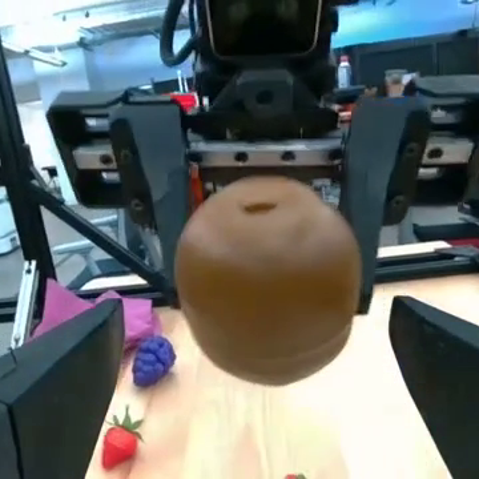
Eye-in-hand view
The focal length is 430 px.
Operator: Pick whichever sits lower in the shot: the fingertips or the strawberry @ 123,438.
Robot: the strawberry @ 123,438
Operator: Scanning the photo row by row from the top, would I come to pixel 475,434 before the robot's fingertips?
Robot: no
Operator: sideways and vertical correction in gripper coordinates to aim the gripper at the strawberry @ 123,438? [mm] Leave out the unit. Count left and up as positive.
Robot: [94, -247]
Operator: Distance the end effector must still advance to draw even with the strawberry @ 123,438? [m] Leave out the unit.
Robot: 0.206
